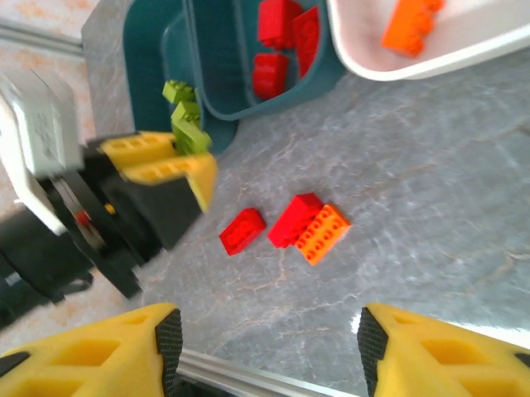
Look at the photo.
left-right and up-down from the gripper's centerline to the white tray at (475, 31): Right 153 millimeters, up 79 millimeters
side offset from the gripper to the orange lego at (330, 227): Right 62 millimeters
approach-axis distance from the gripper tips to the red lego at (304, 207): 215 millimeters
L/R of the red lego at (304, 207) w.r.t. gripper: Right
the white tray camera depth: 238 millimeters
forward gripper travel left to the orange lego at (330, 227): 212 millimeters
